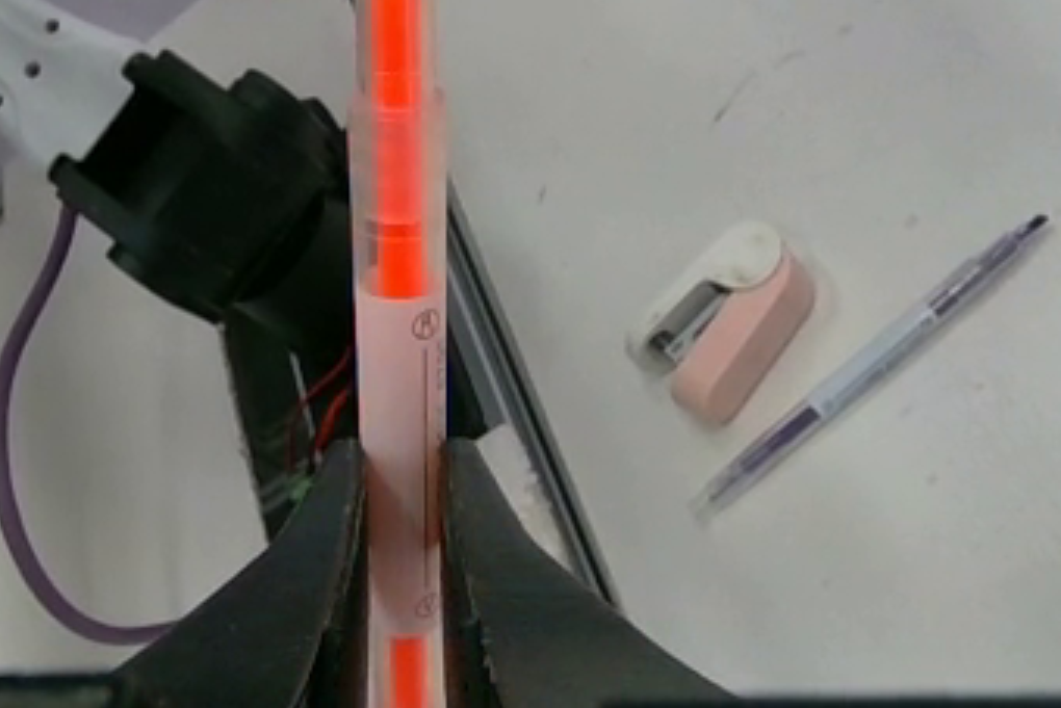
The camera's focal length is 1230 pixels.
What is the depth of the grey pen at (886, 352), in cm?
38.9
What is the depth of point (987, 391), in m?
0.370
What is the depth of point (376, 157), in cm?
12.3
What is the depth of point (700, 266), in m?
0.420
